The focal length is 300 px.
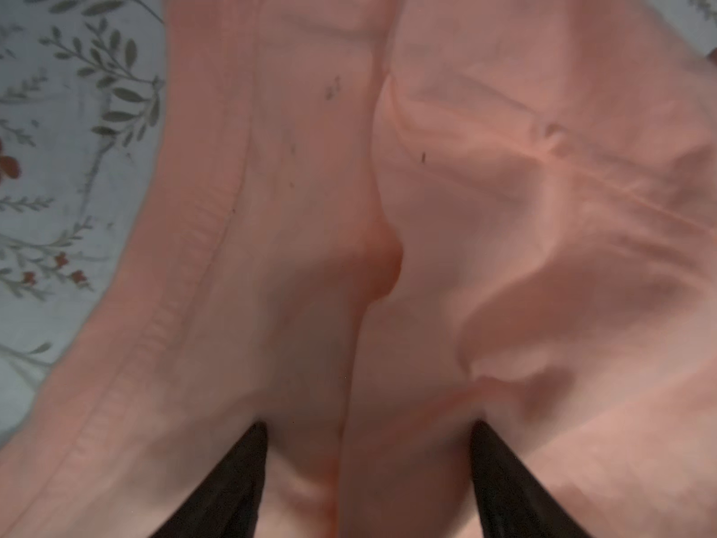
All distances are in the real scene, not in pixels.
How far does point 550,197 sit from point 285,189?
0.082 m

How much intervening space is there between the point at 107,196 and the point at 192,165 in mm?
27

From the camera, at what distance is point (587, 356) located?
0.088 metres

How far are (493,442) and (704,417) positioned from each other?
7.3 centimetres

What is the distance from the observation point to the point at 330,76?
0.095m

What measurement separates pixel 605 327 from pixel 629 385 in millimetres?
18

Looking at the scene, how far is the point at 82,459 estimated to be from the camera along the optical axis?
96 millimetres

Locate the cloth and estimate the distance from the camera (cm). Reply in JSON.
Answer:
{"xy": [384, 260], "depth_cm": 9.9}

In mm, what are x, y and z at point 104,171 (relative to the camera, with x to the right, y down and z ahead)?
(-77, -27, 93)

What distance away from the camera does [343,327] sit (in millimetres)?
99

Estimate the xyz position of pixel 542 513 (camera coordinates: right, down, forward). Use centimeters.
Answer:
(3.8, 4.7, 6.0)

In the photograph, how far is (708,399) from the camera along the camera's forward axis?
91 millimetres

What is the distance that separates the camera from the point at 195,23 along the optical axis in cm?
9.3

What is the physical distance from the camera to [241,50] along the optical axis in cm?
9.4

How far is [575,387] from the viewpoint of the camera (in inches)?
3.50
